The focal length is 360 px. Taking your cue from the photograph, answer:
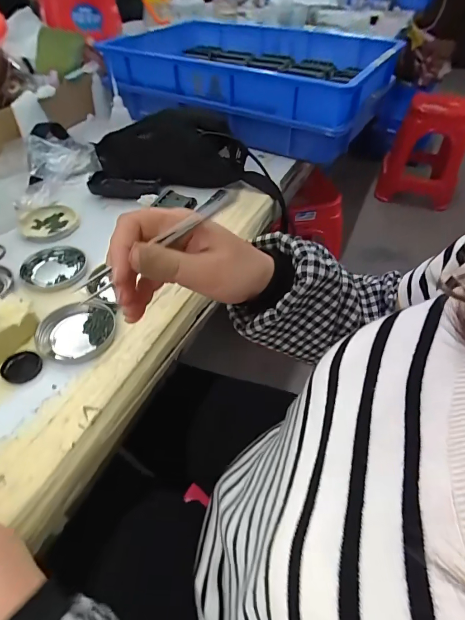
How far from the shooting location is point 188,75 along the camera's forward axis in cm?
67.3

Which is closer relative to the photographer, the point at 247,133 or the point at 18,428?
the point at 18,428

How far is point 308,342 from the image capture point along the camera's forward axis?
0.339m

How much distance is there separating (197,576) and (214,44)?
1.060m

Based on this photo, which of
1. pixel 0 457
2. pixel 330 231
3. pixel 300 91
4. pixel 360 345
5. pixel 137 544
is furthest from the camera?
pixel 330 231

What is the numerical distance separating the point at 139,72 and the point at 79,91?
14.1 centimetres

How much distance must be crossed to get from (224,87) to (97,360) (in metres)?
0.539

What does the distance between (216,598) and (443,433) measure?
0.270m

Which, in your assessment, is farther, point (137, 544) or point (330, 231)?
point (330, 231)

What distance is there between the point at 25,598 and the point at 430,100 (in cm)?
226.6

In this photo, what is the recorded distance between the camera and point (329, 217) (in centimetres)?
122.6

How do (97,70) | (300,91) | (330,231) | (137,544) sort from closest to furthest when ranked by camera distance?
(137,544)
(300,91)
(97,70)
(330,231)

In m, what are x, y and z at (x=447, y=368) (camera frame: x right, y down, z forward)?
(0.105, 0.029, 0.178)

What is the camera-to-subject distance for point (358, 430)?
0.188 meters

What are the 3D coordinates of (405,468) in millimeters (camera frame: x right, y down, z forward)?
(79, 72, 165)

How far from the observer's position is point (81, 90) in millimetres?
781

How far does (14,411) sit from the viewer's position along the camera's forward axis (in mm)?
325

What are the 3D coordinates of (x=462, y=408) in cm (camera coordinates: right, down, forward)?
(10.4, 4.5, 16.5)

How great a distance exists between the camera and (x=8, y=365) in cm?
35.6

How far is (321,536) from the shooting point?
16.1 centimetres

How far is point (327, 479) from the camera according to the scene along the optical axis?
0.595ft

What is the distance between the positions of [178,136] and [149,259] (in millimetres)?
456

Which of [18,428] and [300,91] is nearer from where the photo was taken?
[18,428]
